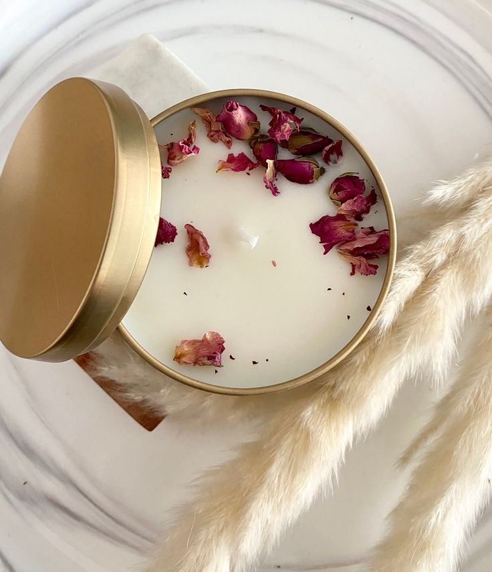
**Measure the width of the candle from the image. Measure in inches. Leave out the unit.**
2.9

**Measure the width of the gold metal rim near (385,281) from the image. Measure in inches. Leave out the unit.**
2.9

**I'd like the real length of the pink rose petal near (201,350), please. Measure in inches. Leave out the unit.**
0.5

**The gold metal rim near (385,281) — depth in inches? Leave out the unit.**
7.9

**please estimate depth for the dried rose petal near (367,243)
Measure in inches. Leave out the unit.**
8.0

